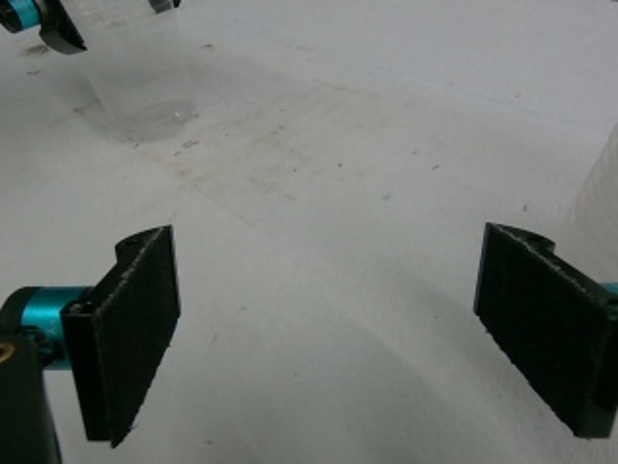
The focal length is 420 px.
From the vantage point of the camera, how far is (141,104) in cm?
23.3

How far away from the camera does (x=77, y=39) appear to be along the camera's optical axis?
7.70 inches

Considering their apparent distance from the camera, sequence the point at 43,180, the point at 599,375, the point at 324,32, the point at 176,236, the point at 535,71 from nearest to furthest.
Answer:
the point at 599,375 → the point at 176,236 → the point at 43,180 → the point at 535,71 → the point at 324,32

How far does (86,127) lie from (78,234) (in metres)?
0.10

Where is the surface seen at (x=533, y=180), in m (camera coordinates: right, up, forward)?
(0.099, 0.023, 0.194)

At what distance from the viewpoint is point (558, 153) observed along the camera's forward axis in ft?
0.68

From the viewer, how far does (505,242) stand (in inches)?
3.63

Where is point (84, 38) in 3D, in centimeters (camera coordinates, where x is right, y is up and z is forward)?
(-10.8, 9.4, 19.6)

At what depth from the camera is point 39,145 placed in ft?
0.76

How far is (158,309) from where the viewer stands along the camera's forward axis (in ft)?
0.30

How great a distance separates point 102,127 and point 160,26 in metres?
0.07

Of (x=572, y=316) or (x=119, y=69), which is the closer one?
(x=572, y=316)

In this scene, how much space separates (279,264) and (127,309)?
0.293ft

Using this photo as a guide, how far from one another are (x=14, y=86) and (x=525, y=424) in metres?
0.36

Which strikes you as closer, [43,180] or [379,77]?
[43,180]

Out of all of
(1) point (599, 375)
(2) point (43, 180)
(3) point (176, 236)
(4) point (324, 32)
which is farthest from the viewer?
(4) point (324, 32)

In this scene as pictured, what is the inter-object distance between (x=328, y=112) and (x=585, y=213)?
149 mm

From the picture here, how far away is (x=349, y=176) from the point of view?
0.652 feet

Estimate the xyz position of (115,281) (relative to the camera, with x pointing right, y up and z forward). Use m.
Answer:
(-0.036, -0.009, 0.076)

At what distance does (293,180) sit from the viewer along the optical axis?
0.652 ft

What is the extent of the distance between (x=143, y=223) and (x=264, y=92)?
12.6cm

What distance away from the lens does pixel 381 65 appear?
285 millimetres
